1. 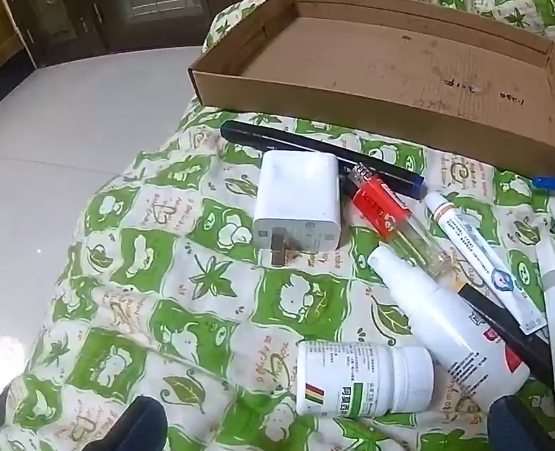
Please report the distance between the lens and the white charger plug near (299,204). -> 200 millimeters.
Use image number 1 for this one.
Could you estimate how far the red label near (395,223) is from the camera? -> 199 millimeters.
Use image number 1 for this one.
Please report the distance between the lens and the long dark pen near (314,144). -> 245 millimeters.
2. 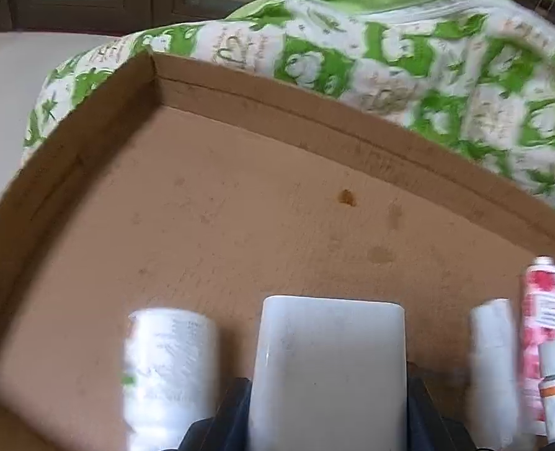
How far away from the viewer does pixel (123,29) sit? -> 1155 millimeters.
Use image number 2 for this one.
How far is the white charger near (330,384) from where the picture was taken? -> 96 millimeters.
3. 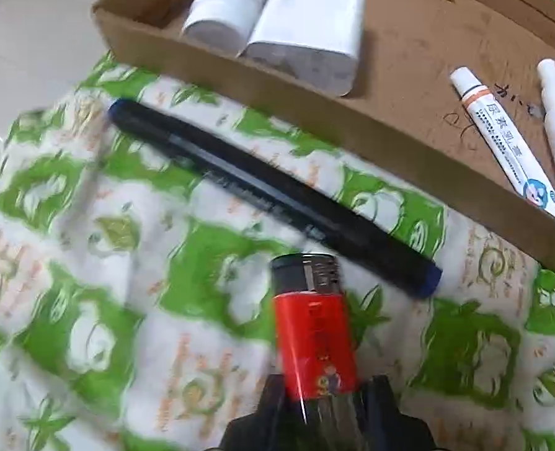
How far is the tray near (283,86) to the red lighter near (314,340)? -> 91 millimeters.
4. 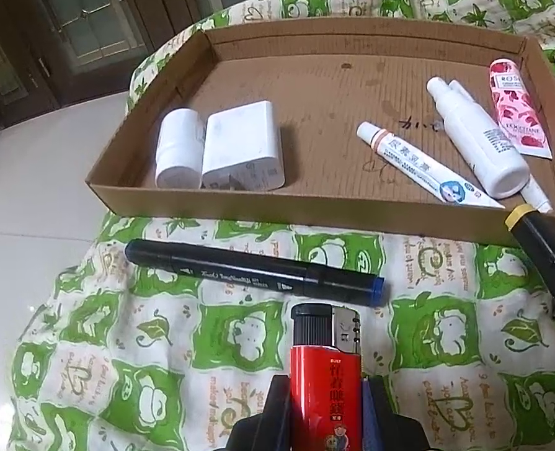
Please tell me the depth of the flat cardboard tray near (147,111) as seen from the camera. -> 278 millimeters.
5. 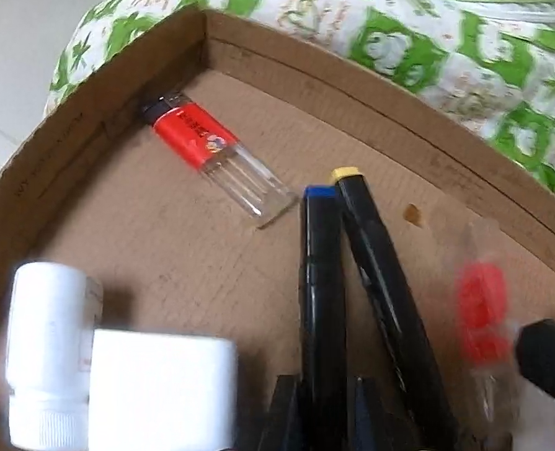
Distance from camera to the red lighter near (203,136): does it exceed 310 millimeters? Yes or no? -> No.
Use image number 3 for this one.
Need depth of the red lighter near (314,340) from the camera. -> 107 millimeters.
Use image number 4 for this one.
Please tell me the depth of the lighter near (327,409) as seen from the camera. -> 98 millimeters.
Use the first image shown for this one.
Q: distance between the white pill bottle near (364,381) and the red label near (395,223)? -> 91 millimeters.
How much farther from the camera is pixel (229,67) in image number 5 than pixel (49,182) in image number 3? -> 44 millimeters.
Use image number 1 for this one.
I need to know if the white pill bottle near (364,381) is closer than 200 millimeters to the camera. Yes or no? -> Yes.
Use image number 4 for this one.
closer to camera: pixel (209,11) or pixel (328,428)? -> Pixel (328,428).
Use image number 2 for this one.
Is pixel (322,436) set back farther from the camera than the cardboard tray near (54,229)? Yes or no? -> No.
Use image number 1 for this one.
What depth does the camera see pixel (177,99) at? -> 1236 millimeters.
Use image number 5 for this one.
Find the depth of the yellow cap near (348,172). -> 156 millimeters.
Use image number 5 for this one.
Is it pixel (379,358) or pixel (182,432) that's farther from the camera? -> Pixel (379,358).
